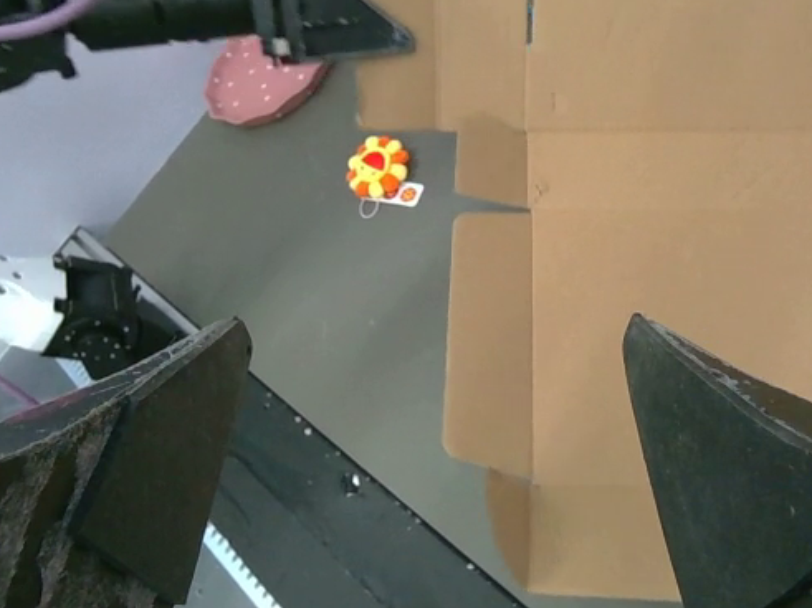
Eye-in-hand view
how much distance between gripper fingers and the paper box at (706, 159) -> approximately 38.3 cm
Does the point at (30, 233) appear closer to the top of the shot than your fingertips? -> yes
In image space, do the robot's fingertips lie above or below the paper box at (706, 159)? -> below
